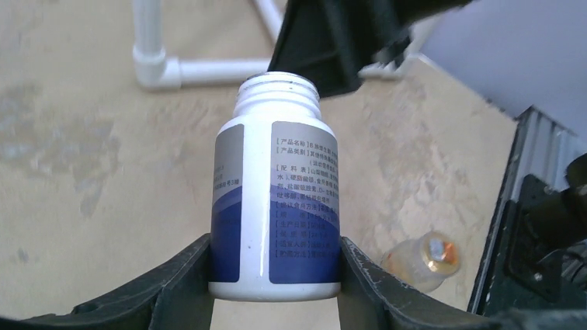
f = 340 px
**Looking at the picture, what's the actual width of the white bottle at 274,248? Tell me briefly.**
4.6 centimeters wide.

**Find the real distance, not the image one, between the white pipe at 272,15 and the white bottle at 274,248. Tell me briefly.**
48.3 centimeters or so.

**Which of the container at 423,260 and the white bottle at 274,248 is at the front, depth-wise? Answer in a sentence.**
The white bottle is nearer.

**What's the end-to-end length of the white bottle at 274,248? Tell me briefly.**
8.5 centimeters, roughly.

